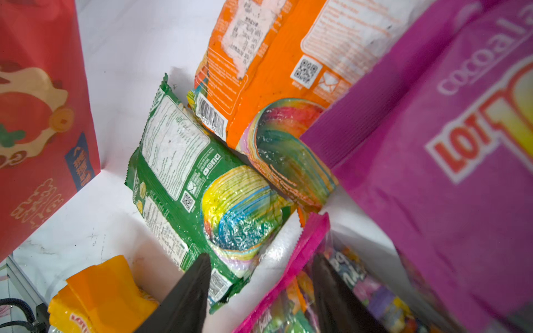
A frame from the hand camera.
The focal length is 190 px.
Input: Which way, left or right in the camera's view, would the magenta packet at [422, 142] move if kicked on the side turned away from the green packet at [211, 208]?
Output: Left.
Input: If a finger tracing straight across the picture must touch the green packet at [211, 208] before the magenta packet at [422, 142], does it start from the right or left?
Output: Left.
